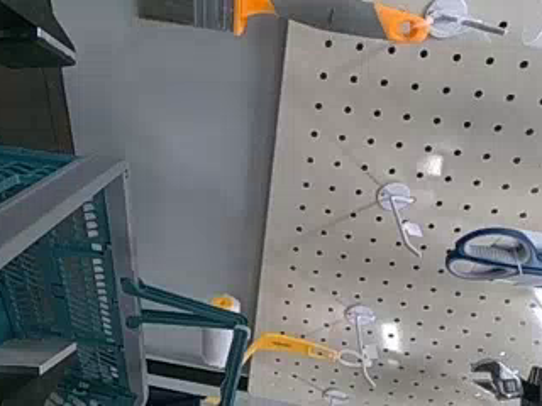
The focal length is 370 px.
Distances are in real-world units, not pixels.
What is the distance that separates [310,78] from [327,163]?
90 millimetres

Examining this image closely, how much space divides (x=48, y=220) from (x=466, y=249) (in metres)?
0.321

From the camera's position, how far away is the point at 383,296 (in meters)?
0.468

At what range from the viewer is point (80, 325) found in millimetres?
371

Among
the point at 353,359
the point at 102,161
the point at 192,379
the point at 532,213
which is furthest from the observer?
the point at 192,379

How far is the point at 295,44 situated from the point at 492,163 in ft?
0.750

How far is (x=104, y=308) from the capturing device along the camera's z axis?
0.356m

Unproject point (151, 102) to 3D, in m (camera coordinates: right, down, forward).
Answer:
(-0.138, -0.117, 0.420)

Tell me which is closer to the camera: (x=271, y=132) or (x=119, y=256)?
(x=119, y=256)

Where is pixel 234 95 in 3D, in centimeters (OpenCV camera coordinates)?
(-4.0, -11.8, 40.4)

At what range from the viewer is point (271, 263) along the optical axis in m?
0.466

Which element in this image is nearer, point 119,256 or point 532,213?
point 119,256

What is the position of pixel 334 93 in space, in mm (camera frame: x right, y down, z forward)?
(62, -107, 364)

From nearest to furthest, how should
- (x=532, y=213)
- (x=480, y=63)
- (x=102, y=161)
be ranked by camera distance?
(x=102, y=161)
(x=480, y=63)
(x=532, y=213)

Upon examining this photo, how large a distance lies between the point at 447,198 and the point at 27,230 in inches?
15.01

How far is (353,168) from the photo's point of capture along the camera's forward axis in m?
0.396

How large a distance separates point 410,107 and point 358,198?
0.356 ft

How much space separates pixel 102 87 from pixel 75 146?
0.302 ft

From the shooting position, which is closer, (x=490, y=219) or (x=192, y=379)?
(x=490, y=219)

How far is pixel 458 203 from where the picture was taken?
40.0cm

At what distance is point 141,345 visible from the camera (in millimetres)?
375

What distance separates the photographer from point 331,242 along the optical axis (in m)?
0.441

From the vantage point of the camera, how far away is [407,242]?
42.7 cm
